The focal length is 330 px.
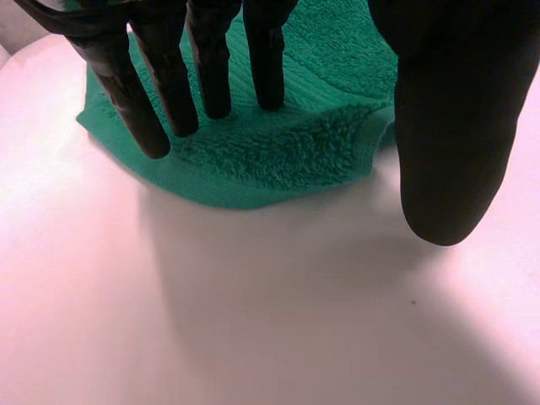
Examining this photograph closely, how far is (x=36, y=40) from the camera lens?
0.599 meters

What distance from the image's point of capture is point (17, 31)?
0.595 meters

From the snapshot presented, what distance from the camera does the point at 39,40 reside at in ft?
1.951
